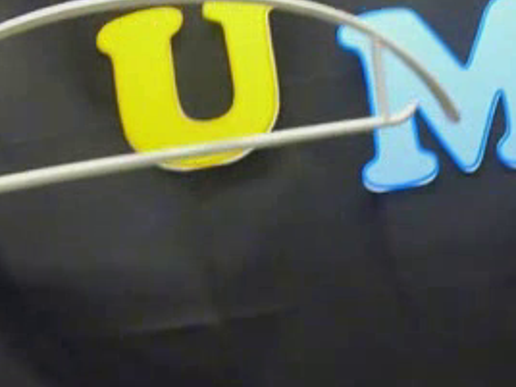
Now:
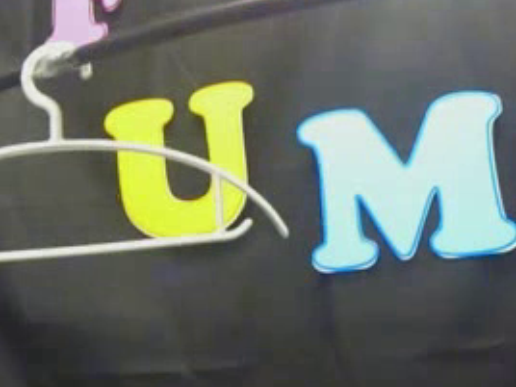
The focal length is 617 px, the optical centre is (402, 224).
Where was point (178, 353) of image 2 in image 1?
[207, 301]
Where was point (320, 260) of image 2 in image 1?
[372, 178]
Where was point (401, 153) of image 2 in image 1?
[459, 54]
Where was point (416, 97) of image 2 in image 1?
out of view
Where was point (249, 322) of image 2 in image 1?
[286, 259]
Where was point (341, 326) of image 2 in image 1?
[397, 252]
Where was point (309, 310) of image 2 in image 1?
[359, 238]
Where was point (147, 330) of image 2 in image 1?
[167, 277]
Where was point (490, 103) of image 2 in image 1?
out of view
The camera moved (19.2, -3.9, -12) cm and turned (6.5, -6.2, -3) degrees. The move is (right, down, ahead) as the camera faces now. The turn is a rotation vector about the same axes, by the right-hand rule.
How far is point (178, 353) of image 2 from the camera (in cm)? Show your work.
Same point in image 1: (207, 301)
Lens distortion: too large to triangulate
Depth ≈ 103.3 cm
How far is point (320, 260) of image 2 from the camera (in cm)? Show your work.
Same point in image 1: (372, 178)
Lens distortion: too large to triangulate
Depth ≈ 102.4 cm
